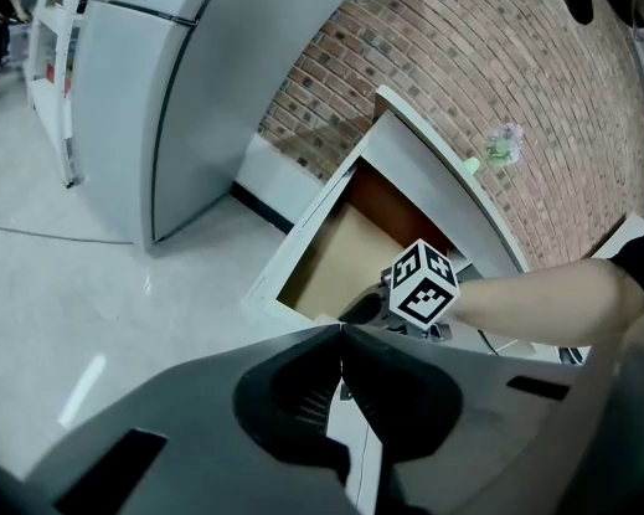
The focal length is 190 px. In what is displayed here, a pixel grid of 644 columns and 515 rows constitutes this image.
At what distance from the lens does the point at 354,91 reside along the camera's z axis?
573 millimetres

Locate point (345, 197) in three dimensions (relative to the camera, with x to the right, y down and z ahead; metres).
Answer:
(0.053, -0.136, 0.409)

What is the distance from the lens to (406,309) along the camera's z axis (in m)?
0.185

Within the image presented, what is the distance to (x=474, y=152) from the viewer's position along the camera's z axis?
1.944 ft

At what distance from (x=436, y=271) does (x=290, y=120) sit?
2.796 ft

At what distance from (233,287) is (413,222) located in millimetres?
696

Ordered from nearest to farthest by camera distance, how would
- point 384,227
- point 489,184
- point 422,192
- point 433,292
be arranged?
1. point 433,292
2. point 422,192
3. point 384,227
4. point 489,184

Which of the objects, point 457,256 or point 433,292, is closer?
point 433,292

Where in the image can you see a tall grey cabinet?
[152,82]

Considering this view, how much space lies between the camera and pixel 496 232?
0.855 ft

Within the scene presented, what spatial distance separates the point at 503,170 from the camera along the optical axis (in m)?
0.593

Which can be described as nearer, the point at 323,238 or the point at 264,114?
the point at 323,238

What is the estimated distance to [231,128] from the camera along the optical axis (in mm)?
550

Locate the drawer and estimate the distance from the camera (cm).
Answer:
(331, 262), 37.3 cm

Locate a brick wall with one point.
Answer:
(501,55)

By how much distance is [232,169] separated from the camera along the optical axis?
0.790 metres

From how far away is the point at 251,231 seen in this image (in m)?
0.910

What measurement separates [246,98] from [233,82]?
110 mm

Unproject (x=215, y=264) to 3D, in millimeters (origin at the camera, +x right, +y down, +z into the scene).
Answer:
(-441, 38, 735)

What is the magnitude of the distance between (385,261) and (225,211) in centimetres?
80.6
